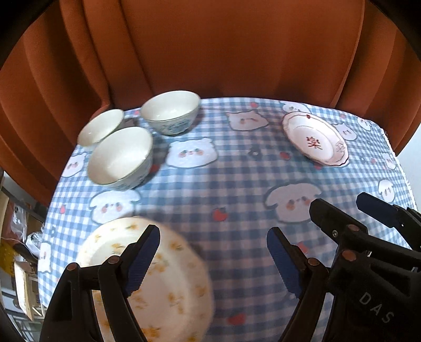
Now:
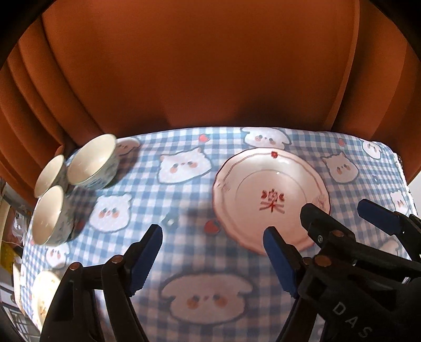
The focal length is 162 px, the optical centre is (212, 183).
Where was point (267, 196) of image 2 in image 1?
[309, 140]
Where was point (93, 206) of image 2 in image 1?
[167, 150]
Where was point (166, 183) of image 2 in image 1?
[240, 130]
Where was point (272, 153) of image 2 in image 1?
[307, 115]
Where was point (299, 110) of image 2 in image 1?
[316, 92]
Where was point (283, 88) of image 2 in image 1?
[308, 76]
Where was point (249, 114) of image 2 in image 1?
[283, 91]
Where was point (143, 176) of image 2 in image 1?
[215, 126]
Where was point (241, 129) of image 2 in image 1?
[279, 101]
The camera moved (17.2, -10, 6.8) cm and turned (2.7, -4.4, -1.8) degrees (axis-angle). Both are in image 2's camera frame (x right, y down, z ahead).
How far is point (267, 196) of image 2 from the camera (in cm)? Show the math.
Match in image 1: (309, 140)
Lens distortion: too large to triangulate
Depth ~ 23.8 cm
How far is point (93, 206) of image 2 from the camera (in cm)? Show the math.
Match in image 1: (167, 150)
Lens distortion: too large to triangulate
Depth ~ 25.6 cm
